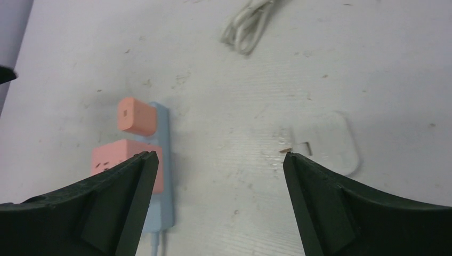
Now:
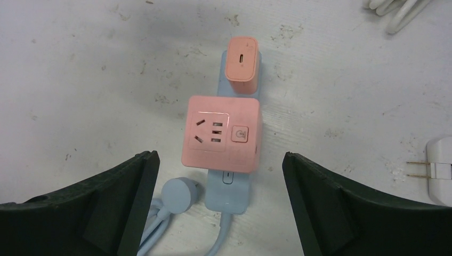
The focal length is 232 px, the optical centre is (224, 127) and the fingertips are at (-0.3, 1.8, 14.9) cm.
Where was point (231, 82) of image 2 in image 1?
[127, 132]
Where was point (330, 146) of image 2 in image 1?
[222, 157]
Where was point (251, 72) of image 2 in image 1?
[131, 120]
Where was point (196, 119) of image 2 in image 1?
[96, 164]
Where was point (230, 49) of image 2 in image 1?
[119, 109]
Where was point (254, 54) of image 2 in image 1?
[133, 107]
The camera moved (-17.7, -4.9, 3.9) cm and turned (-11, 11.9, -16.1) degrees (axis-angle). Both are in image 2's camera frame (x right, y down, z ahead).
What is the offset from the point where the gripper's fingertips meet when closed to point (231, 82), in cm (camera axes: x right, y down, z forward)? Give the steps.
In image 1: (127, 132)
Lens distortion: small
Corrected for the turn = (127, 132) rotated by (11, -11.9, 16.1) degrees = (70, 46)
Parallax in x = 70 - 231 = -161 px
Pixels from centre = 70 - 224 = -154 px
Depth = (focal length × move right - pixels from centre × move ahead) / parallax = (232 × (-17.7) - (-154) × 3.9) / (-161) = (-4106.4 - (-600.6)) / (-161) = -3505.8 / (-161) = 21.8 cm
Right of the camera = (x - centre x) × depth / focal length = (231 - 224) × 21.8 / 232 = 0.7 cm
Down from the camera = (y - centre y) × depth / focal length = (82 - 127) × 21.8 / 232 = -4.2 cm
From the fingertips = (right, down, depth) - fingertips = (0.7, -4.2, 21.8) - (-0.3, 1.8, 14.9) = (1.0, -6.0, 6.9) cm
Between the fingers? no
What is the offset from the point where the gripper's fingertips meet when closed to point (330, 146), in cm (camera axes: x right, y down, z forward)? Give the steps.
In image 1: (222, 157)
Lens distortion: small
Corrected for the turn = (222, 157) rotated by (11, -11.9, 16.1) degrees = (171, 104)
Parallax in x = 171 - 330 = -159 px
Pixels from centre = 171 - 224 = -53 px
Depth = (focal length × move right - pixels from centre × move ahead) / parallax = (232 × (-17.7) - (-53) × 3.9) / (-159) = (-4106.4 - (-206.7)) / (-159) = -3899.7 / (-159) = 24.5 cm
Right of the camera = (x - centre x) × depth / focal length = (330 - 224) × 24.5 / 232 = 11.2 cm
Down from the camera = (y - centre y) × depth / focal length = (146 - 127) × 24.5 / 232 = 2.0 cm
From the fingertips = (right, down, depth) - fingertips = (11.2, 2.0, 24.5) - (-0.3, 1.8, 14.9) = (11.5, 0.2, 9.6) cm
Between the fingers? no
